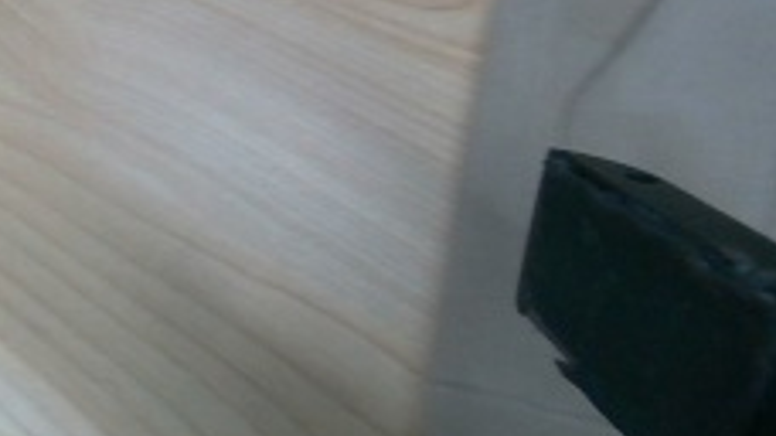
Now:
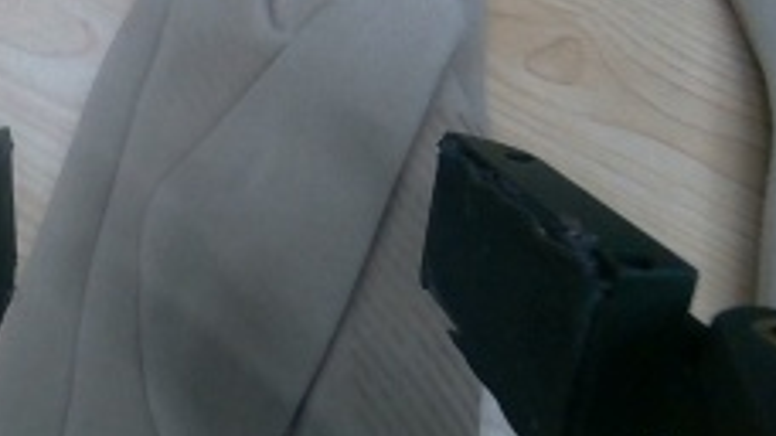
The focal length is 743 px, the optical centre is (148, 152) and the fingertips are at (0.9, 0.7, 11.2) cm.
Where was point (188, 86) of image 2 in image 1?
[584, 22]
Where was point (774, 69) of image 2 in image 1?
out of view
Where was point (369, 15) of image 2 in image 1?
out of view
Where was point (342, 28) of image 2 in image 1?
out of view
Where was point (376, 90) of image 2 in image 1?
[772, 9]
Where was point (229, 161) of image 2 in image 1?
[644, 74]
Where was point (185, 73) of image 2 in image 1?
[578, 11]
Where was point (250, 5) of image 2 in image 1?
out of view
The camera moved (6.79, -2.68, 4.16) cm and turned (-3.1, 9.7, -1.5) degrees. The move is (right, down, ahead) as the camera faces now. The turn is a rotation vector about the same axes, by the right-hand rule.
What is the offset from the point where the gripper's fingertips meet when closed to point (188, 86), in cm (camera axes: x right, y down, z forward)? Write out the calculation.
In image 1: (584, 22)
Lens distortion: small
Corrected for the turn = (584, 22) rotated by (3.1, -9.7, 1.5) degrees = (436, 1)
Disparity in x = 436 - 188 = 248 px
Pixels from centre = 436 - 148 = 288 px
Depth = (focal length × move right - pixels from centre × move ahead) / disparity = (743 × 6.79 - 288 × 4.16) / 248 = (5044.97 - 1198.08) / 248 = 3846.89 / 248 = 15.5 cm
Right of the camera = (x - centre x) × depth / focal length = (188 - 148) × 15.5 / 743 = 0.8 cm
Down from the camera = (y - centre y) × depth / focal length = (86 - 152) × 15.5 / 743 = -1.4 cm
Offset = (right, down, depth) - fingertips = (0.8, -1.4, 15.5) - (0.9, 0.7, 11.2) = (-0.1, -2.1, 4.3) cm
If I closed now, would that point be between the fingertips? no
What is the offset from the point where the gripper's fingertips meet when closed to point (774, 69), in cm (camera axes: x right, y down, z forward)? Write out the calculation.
In image 1: out of view, so can't triangulate
Depth ≈ 15.3 cm
Right of the camera = (x - centre x) × depth / focal length = (774 - 148) × 15.3 / 743 = 12.9 cm
Down from the camera = (y - centre y) × depth / focal length = (69 - 152) × 15.3 / 743 = -1.7 cm
Offset = (right, down, depth) - fingertips = (12.9, -1.7, 15.3) - (0.9, 0.7, 11.2) = (12.0, -2.4, 4.1) cm
If I closed now, would that point be between the fingertips? no
